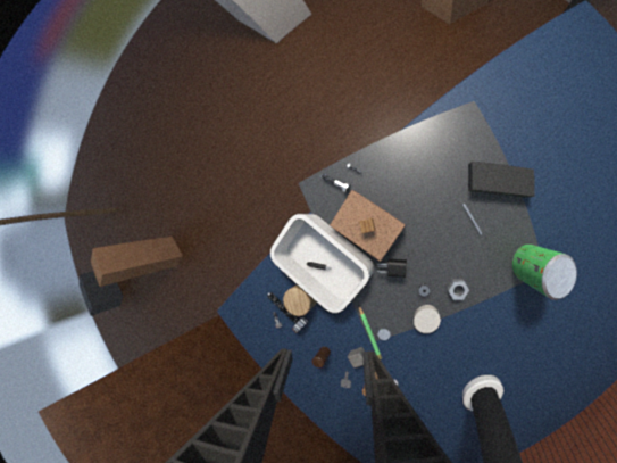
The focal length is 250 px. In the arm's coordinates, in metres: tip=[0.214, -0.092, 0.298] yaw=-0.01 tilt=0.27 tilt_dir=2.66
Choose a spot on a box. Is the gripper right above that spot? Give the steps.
Box: pixel (366, 211)
Spot straight below the gripper: (386, 255)
Error right in the picture ≈ -0.029 m
Error up in the picture ≈ 0.077 m
Picture right, in the arm's axes = (cos(yaw), sin(yaw)) = (cos(-0.01), sin(-0.01)) = (1.000, -0.010)
Picture up, in the arm's axes = (-sin(yaw), cos(yaw)) = (0.010, 1.000)
Move = error right × picture right + error up × picture up = -0.029 × (1.000, -0.010) + 0.077 × (0.010, 1.000) = (-0.028, 0.077) m
New position = tip + move = (0.214, -0.092) + (-0.028, 0.077) = (0.186, -0.015) m
Distance to move = √((-0.028)² + 0.077²) = 0.082 m
Lined up (within 0.02 m)? 0.082 ≥ 0.02, so no
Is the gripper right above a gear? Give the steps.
Gear: pixel (424, 291)
Spot straight below the gripper: (386, 255)
Error right in the picture ≈ 0.071 m
Error up in the picture ≈ -0.060 m
Picture right, in the arm's axes = (cos(yaw), sin(yaw)) = (cos(-0.01), sin(-0.01)) = (1.000, -0.010)
Picture up, in the arm's axes = (-sin(yaw), cos(yaw)) = (0.010, 1.000)
Move = error right × picture right + error up × picture up = 0.071 × (1.000, -0.010) + (-0.060) × (0.010, 1.000) = (0.070, -0.061) m
New position = tip + move = (0.214, -0.092) + (0.070, -0.061) = (0.284, -0.153) m
Distance to move = √(0.070² + (-0.061)²) = 0.093 m
Lined up (within 0.02 m)? 0.093 ≥ 0.02, so no
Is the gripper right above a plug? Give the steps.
Plug: pixel (318, 265)
Spot straight below the gripper: (386, 255)
Error right in the picture ≈ -0.121 m
Error up in the picture ≈ -0.020 m
Picture right, in the arm's axes = (cos(yaw), sin(yaw)) = (cos(-0.01), sin(-0.01)) = (1.000, -0.010)
Picture up, in the arm's axes = (-sin(yaw), cos(yaw)) = (0.010, 1.000)
Move = error right × picture right + error up × picture up = -0.121 × (1.000, -0.010) + (-0.020) × (0.010, 1.000) = (-0.121, -0.019) m
New position = tip + move = (0.214, -0.092) + (-0.121, -0.019) = (0.093, -0.111) m
Distance to move = √((-0.121)² + (-0.019)²) = 0.122 m
Lined up (within 0.02 m)? 0.122 ≥ 0.02, so no
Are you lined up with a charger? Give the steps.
Charger: pixel (394, 267)
Spot straight below the gripper: (386, 255)
Error right in the picture ≈ 0.017 m
Error up in the picture ≈ -0.015 m
Picture right, in the arm's axes = (cos(yaw), sin(yaw)) = (cos(-0.01), sin(-0.01)) = (1.000, -0.010)
Picture up, in the arm's axes = (-sin(yaw), cos(yaw)) = (0.010, 1.000)
Move = error right × picture right + error up × picture up = 0.017 × (1.000, -0.010) + (-0.015) × (0.010, 1.000) = (0.017, -0.015) m
New position = tip + move = (0.214, -0.092) + (0.017, -0.015) = (0.231, -0.107) m
Distance to move = √(0.017² + (-0.015)²) = 0.023 m
Lined up (within 0.02 m)? 0.023 ≥ 0.02, so no
